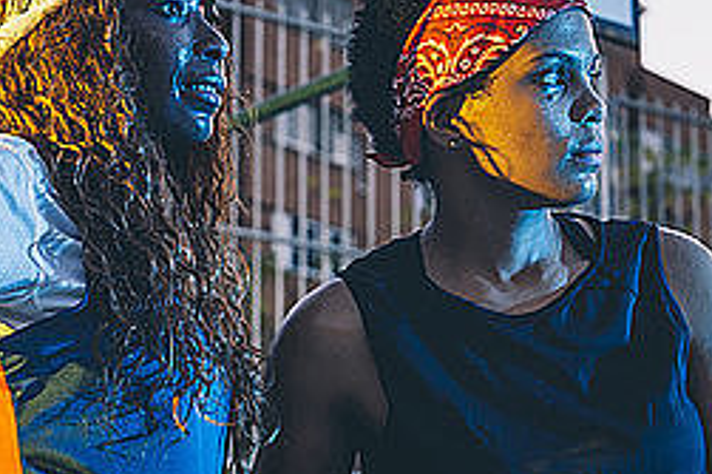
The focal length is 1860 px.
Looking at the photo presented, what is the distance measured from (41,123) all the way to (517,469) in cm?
83

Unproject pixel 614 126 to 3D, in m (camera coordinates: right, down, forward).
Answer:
(1.32, -0.57, 9.62)

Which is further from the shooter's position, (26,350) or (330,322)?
(330,322)

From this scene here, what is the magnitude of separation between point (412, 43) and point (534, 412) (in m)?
0.68

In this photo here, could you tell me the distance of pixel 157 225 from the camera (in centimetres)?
252

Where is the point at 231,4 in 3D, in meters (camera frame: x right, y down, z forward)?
(-0.54, -1.01, 8.14)

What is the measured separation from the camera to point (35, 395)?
2.32 metres

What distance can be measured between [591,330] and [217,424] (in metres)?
0.60

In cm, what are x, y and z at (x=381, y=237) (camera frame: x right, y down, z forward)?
(14, 0, 1012)

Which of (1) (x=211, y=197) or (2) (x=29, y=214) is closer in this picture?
(2) (x=29, y=214)

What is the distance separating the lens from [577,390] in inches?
107

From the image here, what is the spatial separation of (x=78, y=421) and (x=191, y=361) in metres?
0.23

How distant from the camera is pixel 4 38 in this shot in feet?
8.74

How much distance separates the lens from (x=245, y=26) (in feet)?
28.7

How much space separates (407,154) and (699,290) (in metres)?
0.55

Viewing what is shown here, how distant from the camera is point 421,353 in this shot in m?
2.78

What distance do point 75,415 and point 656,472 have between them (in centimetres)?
87

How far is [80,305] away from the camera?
2.38 m

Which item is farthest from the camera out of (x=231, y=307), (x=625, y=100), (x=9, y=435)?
(x=625, y=100)

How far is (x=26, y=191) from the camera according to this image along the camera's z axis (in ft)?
7.74

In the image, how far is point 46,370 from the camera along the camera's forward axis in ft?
7.66

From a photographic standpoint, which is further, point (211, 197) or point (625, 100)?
point (625, 100)

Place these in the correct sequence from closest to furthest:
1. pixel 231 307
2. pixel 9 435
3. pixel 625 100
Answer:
1. pixel 9 435
2. pixel 231 307
3. pixel 625 100
